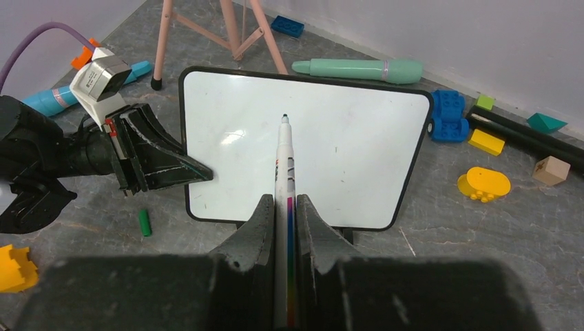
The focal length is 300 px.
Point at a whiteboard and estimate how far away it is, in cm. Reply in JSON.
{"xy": [357, 122], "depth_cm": 35.8}
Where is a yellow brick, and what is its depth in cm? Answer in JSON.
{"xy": [481, 141], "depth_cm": 49.3}
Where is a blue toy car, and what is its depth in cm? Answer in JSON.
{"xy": [447, 125], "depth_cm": 49.4}
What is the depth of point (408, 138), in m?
0.369
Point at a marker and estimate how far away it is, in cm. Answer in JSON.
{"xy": [284, 194], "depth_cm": 13.4}
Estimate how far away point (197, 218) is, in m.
0.413
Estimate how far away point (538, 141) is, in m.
0.469
